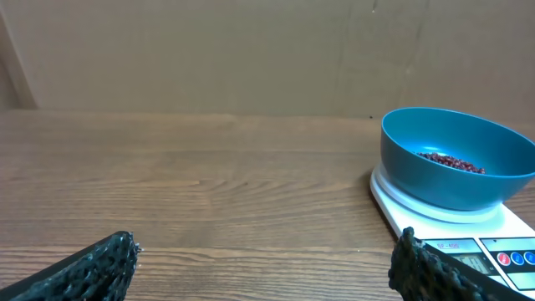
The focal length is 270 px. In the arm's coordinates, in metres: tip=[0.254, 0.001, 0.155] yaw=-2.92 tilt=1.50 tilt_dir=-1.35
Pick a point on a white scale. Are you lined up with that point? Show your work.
White scale: pixel (486, 237)
Going straight down, the gripper lands: below the image
Error right in the image ≈ 0.247 m
Error up in the image ≈ 0.143 m
Image right, in the arm's axes = (cos(yaw), sin(yaw)) = (cos(-2.92), sin(-2.92)) = (-0.976, -0.220)
Image up, in the arm's axes = (-sin(yaw), cos(yaw)) = (0.220, -0.976)
Move = error right × image right + error up × image up = 0.247 × (-0.976, -0.220) + 0.143 × (0.220, -0.976) = (-0.210, -0.194) m
Target = tip + move = (0.254, 0.001) + (-0.210, -0.194) = (0.044, -0.193) m
Distance to move = √((-0.210)² + (-0.194)²) = 0.286 m
Lined up (within 0.02 m)? 0.286 ≥ 0.02, so no
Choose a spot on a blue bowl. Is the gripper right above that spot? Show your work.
Blue bowl: pixel (422, 130)
Going straight down, the gripper lands: below the image
Error right in the image ≈ 0.233 m
Error up in the image ≈ 0.299 m
Image right, in the arm's axes = (cos(yaw), sin(yaw)) = (cos(-2.92), sin(-2.92)) = (-0.976, -0.220)
Image up, in the arm's axes = (-sin(yaw), cos(yaw)) = (0.220, -0.976)
Move = error right × image right + error up × image up = 0.233 × (-0.976, -0.220) + 0.299 × (0.220, -0.976) = (-0.162, -0.343) m
Target = tip + move = (0.254, 0.001) + (-0.162, -0.343) = (0.092, -0.342) m
Distance to move = √((-0.162)² + (-0.343)²) = 0.379 m
Lined up (within 0.02 m)? 0.379 ≥ 0.02, so no
